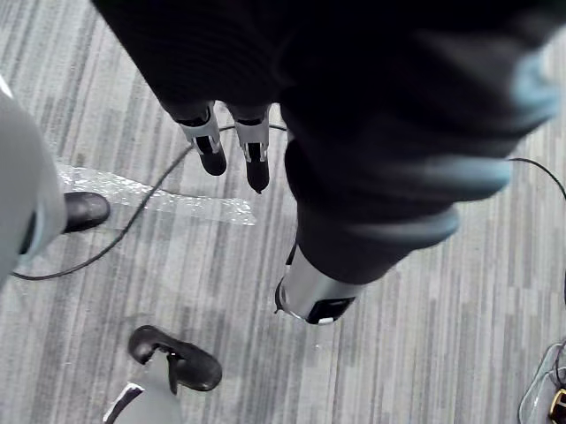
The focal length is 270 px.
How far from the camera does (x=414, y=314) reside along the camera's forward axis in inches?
28.91

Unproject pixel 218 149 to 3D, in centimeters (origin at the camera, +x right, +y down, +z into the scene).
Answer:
(-4.8, -4.8, 18.1)

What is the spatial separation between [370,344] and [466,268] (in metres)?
0.376

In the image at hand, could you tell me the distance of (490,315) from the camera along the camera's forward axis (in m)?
0.821

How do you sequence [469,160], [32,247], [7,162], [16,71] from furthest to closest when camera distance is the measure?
[16,71] → [32,247] → [7,162] → [469,160]

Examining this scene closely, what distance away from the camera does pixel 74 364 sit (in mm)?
513

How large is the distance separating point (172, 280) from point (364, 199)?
577 millimetres

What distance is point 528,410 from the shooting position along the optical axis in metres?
0.878

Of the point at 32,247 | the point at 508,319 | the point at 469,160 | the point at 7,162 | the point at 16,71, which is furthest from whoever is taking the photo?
the point at 508,319

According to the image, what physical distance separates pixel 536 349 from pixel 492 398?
24.3cm

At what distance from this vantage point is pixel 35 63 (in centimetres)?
48.8

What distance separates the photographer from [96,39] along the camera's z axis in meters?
0.516

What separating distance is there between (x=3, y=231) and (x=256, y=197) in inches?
17.39

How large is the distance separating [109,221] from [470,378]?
41.33 inches

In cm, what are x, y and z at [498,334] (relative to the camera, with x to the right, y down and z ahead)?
(65.3, 35.7, 83.1)

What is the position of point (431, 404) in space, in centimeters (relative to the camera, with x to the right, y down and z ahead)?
(39.9, 51.8, 75.0)

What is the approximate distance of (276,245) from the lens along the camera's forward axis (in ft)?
2.044

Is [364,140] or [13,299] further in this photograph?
[13,299]

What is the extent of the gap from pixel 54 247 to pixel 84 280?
0.081 meters

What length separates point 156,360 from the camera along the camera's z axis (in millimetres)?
496

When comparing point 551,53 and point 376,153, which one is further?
point 551,53

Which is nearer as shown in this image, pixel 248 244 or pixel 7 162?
pixel 7 162

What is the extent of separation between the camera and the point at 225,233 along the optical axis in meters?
0.591
